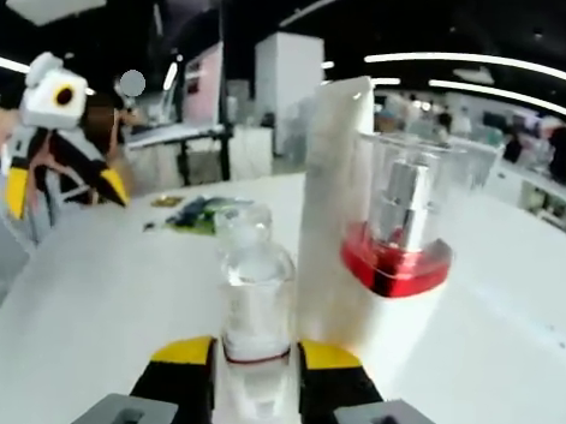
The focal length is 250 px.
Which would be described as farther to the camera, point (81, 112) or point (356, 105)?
point (81, 112)

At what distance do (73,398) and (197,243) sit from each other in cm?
25.8

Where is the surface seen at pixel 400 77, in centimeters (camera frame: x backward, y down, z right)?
(-431.7, -275.0, 246.2)

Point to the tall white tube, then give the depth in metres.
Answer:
(334, 212), 0.116 metres

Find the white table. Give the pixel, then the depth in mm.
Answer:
(99, 321), 183 mm

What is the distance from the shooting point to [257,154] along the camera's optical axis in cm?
214.8

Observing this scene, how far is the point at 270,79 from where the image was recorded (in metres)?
4.219

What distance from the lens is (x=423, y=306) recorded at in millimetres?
80

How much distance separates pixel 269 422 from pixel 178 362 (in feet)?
0.310

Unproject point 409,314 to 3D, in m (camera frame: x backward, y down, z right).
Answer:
(-0.079, 0.036, 0.046)

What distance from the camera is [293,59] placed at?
13.529 ft

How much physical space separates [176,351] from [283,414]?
9.7 centimetres

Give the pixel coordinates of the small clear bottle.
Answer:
(255, 304)

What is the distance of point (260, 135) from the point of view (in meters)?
2.113

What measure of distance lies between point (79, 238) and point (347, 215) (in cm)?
43.4

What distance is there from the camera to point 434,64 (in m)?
3.709

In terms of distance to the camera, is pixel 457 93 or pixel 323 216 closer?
pixel 323 216

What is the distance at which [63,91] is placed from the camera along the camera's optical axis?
0.169 metres

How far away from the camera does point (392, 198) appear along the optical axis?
8.3 cm

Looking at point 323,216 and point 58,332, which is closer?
point 323,216
